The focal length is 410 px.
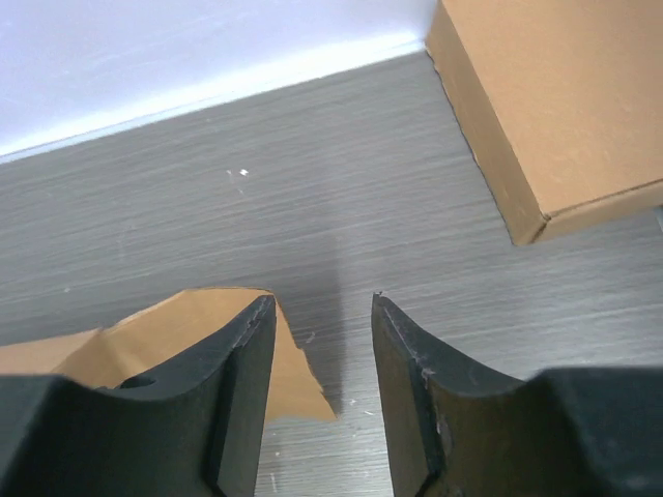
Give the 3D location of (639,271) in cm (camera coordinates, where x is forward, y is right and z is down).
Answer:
(35.4, 27.6, 1.6)

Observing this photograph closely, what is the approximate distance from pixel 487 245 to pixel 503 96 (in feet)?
0.45

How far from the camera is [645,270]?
0.35m

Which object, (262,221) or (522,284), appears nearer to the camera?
(522,284)

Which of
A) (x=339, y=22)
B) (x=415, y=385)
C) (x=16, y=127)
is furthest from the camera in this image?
(x=16, y=127)

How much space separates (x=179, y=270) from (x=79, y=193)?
201mm

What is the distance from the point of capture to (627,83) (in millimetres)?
336

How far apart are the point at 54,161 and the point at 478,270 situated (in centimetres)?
57.2

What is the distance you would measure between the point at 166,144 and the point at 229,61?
0.432 feet

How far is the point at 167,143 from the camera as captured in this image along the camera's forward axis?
0.52 meters

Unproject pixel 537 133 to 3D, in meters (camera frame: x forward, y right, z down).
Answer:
(0.343, 0.180, -0.102)

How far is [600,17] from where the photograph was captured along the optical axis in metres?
0.36

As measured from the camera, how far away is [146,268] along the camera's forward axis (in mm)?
475

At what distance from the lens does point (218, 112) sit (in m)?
0.52

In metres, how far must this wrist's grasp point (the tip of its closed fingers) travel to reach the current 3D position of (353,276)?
0.27

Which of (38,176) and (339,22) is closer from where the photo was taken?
(339,22)

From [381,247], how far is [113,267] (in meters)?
0.32

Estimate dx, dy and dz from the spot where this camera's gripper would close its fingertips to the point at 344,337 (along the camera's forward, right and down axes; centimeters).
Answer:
(24.8, 2.0, 6.4)

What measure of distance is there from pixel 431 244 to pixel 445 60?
0.652 feet

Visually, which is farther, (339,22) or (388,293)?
(339,22)

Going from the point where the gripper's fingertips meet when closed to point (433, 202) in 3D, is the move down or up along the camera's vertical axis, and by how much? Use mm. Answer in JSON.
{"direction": "up", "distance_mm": 70}

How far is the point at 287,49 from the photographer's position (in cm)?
48.2

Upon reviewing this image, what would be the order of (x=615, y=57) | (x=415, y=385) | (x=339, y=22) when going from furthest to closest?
(x=339, y=22)
(x=615, y=57)
(x=415, y=385)

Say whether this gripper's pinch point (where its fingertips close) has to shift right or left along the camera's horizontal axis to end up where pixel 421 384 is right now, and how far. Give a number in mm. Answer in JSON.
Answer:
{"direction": "right", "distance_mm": 19}

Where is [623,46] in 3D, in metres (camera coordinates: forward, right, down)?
(0.346, 0.255, -0.178)

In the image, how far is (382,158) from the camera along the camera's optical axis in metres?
0.44

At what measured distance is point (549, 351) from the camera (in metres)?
0.35
